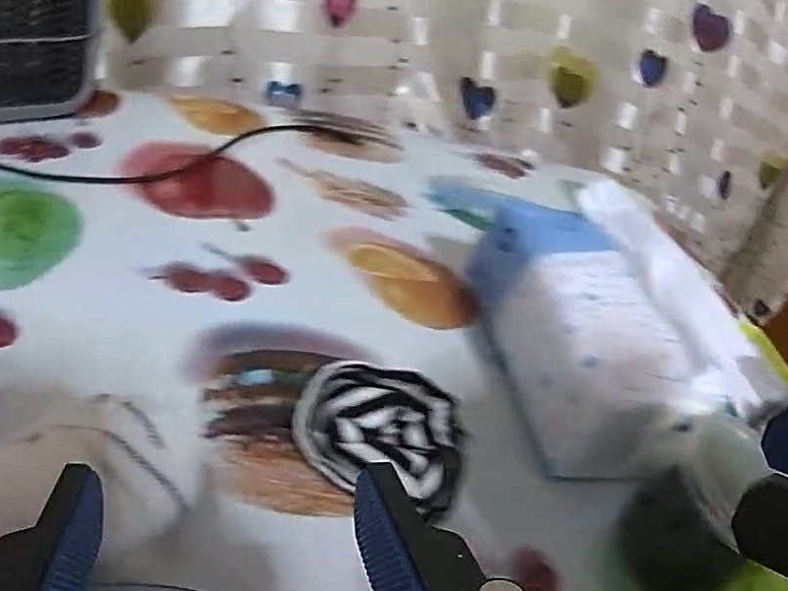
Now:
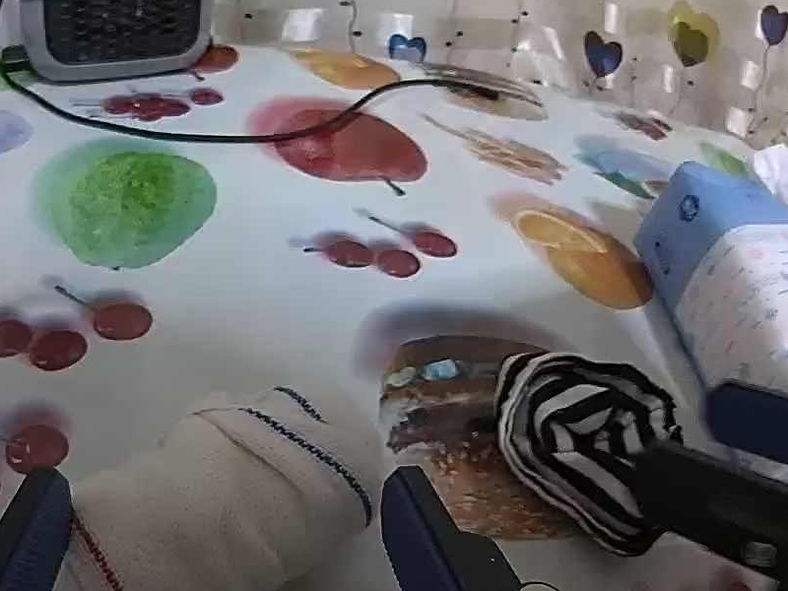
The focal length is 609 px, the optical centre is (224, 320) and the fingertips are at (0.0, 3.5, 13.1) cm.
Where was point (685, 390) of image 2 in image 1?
[492, 397]
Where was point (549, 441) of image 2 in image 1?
[334, 433]
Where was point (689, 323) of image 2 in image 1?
[504, 340]
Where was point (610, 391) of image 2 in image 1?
[395, 393]
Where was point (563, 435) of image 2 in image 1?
[350, 429]
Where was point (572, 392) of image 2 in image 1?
[360, 393]
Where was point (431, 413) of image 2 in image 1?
[245, 411]
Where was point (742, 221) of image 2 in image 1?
[552, 249]
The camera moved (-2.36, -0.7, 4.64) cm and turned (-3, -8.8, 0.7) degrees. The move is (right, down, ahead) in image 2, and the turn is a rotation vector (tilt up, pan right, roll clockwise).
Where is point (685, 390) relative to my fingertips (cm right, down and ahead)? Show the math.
Match in image 1: (492, 397)
Lens distortion: too large to triangulate
Depth by eye ≈ 20.0 cm
Right of the camera ≈ 19.3 cm
Down from the camera ≈ 2.9 cm
Offset = (right, down, depth) - fingertips = (19.3, 2.9, 20.0) - (0.0, 3.5, 13.1) = (19.3, -0.6, 6.9) cm
Between the fingers? no
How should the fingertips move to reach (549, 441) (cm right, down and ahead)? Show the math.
Match in image 1: (334, 433)
Lens distortion: too large to triangulate
Depth by eye ≈ 16.0 cm
Right of the camera ≈ 9.6 cm
Down from the camera ≈ 3.6 cm
Offset = (right, down, depth) - fingertips = (9.6, 3.6, 16.0) - (0.0, 3.5, 13.1) = (9.6, 0.1, 2.9) cm
Between the fingers? no
